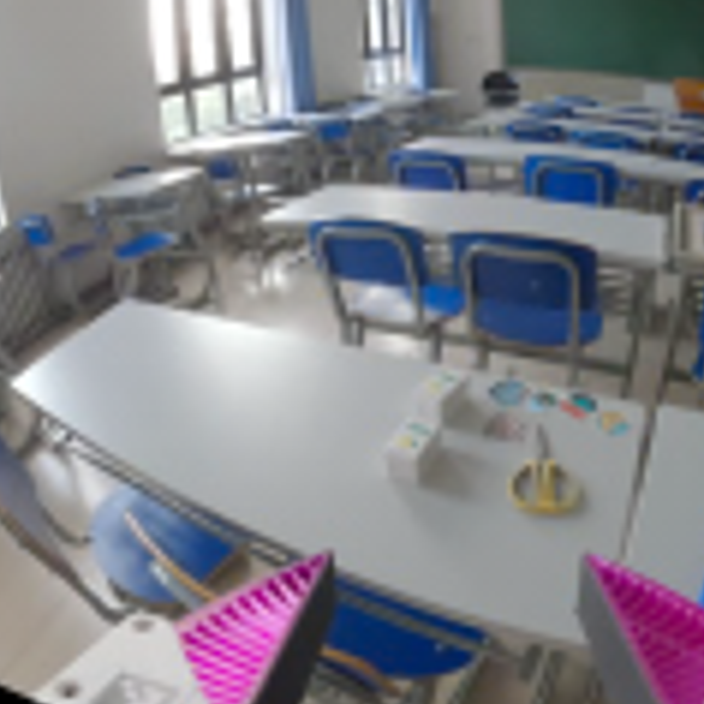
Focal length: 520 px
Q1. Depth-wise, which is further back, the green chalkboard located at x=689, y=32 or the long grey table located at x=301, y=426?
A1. the green chalkboard

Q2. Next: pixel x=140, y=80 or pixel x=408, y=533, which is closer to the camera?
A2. pixel x=408, y=533

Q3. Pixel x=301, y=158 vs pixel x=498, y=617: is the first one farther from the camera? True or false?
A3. true

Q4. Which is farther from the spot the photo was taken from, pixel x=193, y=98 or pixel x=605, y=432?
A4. pixel x=193, y=98

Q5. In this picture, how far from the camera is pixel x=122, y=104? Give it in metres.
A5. 3.2m

